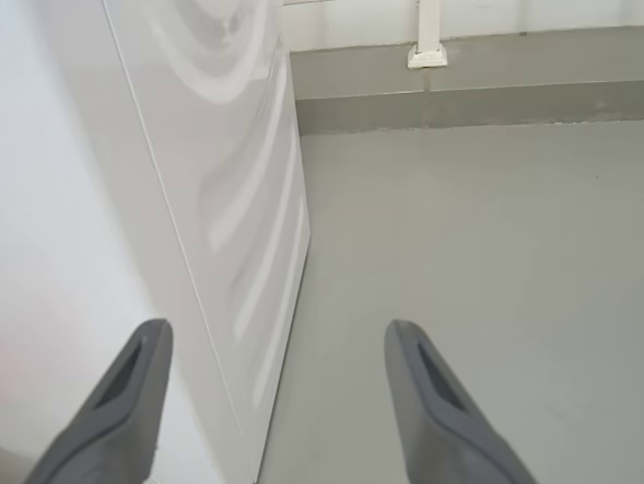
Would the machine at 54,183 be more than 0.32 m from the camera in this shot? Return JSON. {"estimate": false}
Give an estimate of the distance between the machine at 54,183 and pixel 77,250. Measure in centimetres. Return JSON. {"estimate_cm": 3.8}
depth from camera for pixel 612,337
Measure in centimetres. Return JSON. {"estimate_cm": 57.7}
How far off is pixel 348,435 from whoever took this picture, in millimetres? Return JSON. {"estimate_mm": 511}
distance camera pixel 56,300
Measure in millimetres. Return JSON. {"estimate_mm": 271}
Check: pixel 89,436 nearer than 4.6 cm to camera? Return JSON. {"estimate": false}
